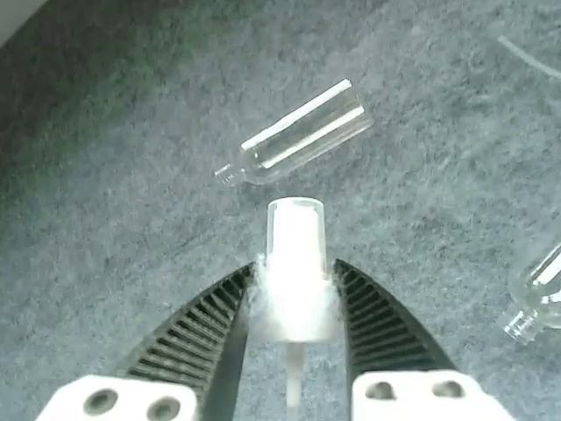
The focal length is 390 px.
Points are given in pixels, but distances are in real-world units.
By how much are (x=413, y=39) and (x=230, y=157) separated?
15.1cm

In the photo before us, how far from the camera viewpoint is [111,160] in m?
0.35

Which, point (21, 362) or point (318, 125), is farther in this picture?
point (21, 362)

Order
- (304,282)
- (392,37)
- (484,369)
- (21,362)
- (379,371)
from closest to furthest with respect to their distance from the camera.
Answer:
(379,371)
(304,282)
(484,369)
(392,37)
(21,362)

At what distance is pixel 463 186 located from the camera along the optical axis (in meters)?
0.24

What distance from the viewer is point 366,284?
0.11 m

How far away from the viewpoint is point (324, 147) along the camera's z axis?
0.911ft

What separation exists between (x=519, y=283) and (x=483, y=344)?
42 millimetres

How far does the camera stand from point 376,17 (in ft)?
0.88

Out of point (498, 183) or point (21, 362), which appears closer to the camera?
point (498, 183)

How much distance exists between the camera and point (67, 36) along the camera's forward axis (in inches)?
14.79

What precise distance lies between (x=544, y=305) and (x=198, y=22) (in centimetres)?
31.5

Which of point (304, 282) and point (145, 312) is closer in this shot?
point (304, 282)

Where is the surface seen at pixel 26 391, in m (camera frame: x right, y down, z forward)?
(-0.244, 0.174, 0.379)

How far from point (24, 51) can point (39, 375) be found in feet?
1.04

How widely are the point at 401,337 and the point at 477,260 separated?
176 mm

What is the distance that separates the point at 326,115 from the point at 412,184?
0.08m

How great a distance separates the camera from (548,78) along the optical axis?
0.756ft

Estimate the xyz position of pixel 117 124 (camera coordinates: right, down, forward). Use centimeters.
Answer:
(-14.2, -7.5, 34.8)

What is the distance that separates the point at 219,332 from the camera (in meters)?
0.10

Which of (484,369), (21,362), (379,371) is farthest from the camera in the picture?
(21,362)

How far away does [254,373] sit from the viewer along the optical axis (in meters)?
0.29

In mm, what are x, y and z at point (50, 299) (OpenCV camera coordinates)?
(-214, 83, 370)
